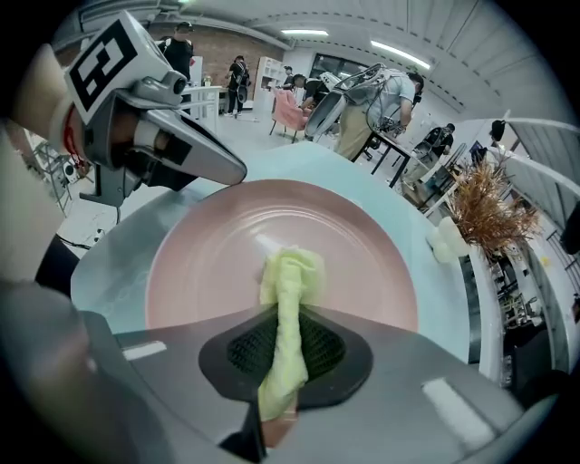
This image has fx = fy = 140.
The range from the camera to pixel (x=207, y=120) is 2.155 meters.
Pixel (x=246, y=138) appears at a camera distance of 2.005 meters.
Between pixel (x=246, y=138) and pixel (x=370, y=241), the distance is 2.610 meters.
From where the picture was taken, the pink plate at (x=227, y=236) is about 0.136 meters away.
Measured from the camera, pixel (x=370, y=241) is 0.162 meters away.
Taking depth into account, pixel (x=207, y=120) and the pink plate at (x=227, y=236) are 3.583 meters apart.
